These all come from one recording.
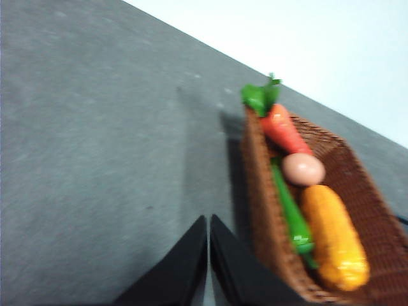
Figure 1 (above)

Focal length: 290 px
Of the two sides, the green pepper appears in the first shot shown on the right.
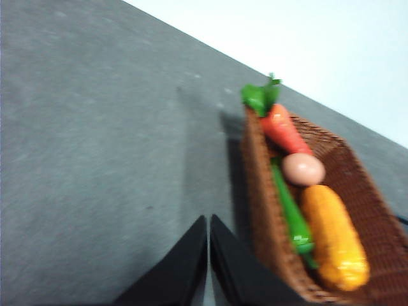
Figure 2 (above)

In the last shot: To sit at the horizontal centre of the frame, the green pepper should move left.
